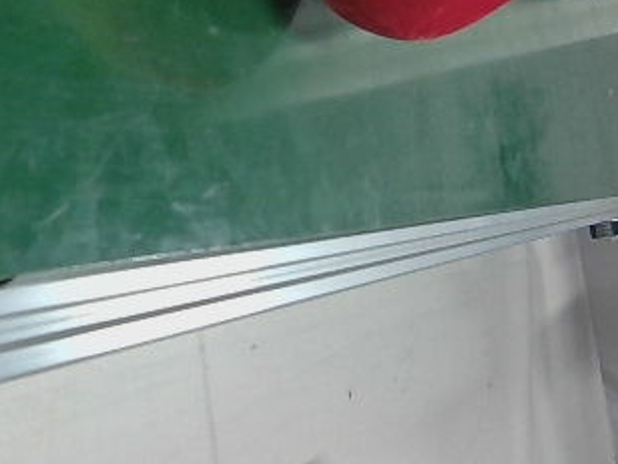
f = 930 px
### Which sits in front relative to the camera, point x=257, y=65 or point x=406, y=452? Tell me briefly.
point x=257, y=65

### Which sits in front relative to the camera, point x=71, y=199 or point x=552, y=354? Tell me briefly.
point x=71, y=199

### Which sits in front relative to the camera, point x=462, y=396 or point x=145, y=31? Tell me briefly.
point x=145, y=31

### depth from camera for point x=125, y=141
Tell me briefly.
Depth: 22.5cm.

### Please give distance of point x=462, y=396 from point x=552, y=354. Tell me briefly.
That's roughly 41.8cm.

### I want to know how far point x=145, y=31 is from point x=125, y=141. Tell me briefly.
About 3.3cm, straight-line.

